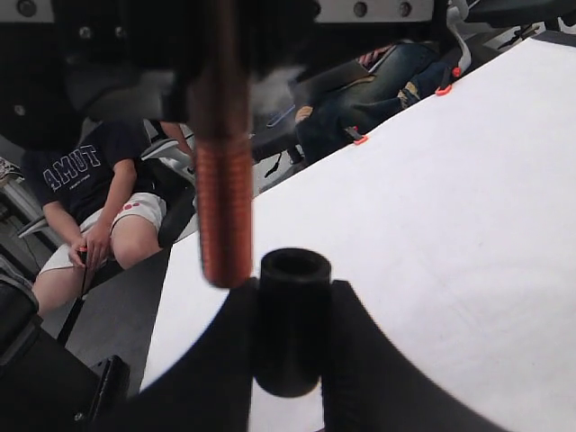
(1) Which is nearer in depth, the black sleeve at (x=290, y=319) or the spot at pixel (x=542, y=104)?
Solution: The black sleeve at (x=290, y=319)
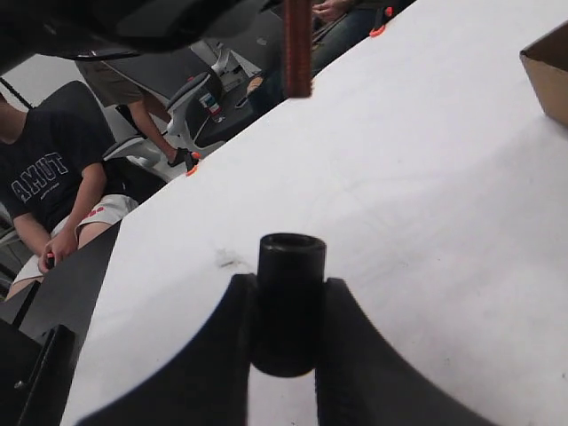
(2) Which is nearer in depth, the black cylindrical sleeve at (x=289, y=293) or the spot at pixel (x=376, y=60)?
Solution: The black cylindrical sleeve at (x=289, y=293)
